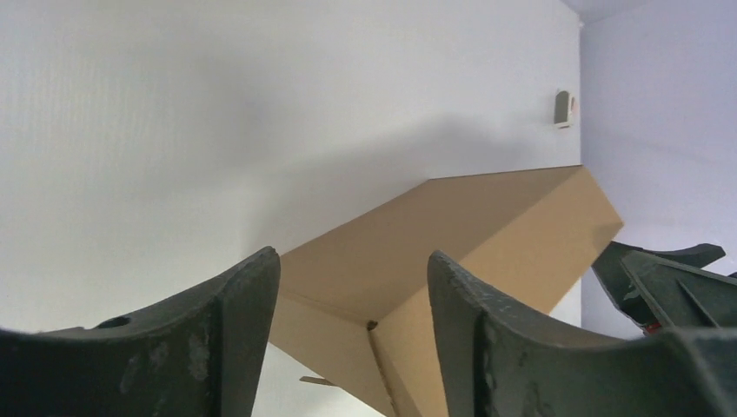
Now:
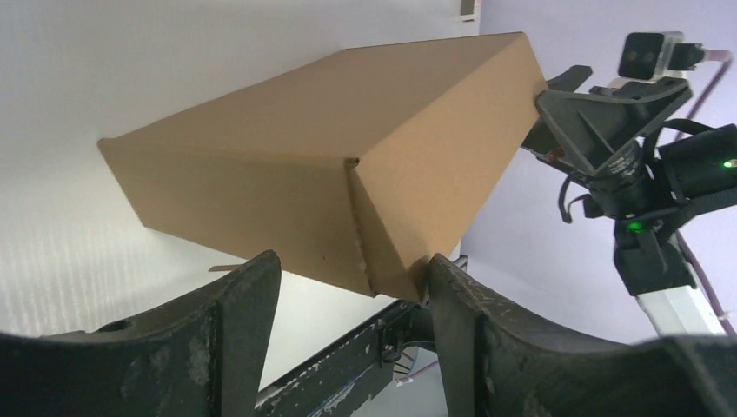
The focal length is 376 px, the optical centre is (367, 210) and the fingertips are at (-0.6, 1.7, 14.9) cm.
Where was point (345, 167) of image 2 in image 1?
[367, 328]
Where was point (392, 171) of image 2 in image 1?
[410, 331]
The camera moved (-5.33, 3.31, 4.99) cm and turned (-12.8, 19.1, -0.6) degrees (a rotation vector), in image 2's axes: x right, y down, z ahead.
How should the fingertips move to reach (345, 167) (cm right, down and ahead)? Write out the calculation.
Match in image 1: (367, 328)
Lens distortion: small
Corrected for the turn = (367, 328) rotated by (12.8, -19.1, 0.6) degrees = (238, 243)
Disparity in x = 238 - 345 = -107 px
Pixels from centre = 238 - 367 = -129 px
Depth = (focal length * move right - pixels from centre * move ahead) / disparity = (376 * (-5.33) - (-129) * 4.99) / (-107) = (-2004.08 - (-643.71)) / (-107) = -1360.37 / (-107) = 12.7 cm
Right of the camera = (x - centre x) * depth / focal length = (345 - 367) * 12.7 / 376 = -0.7 cm
Down from the camera = (y - centre y) * depth / focal length = (167 - 210) * 12.7 / 376 = -1.5 cm
From the fingertips = (right, down, depth) - fingertips = (-0.7, -1.5, 12.7) - (-0.6, 1.7, 14.9) = (-0.1, -3.2, -2.2) cm
Would the fingertips close on that exact spot? no
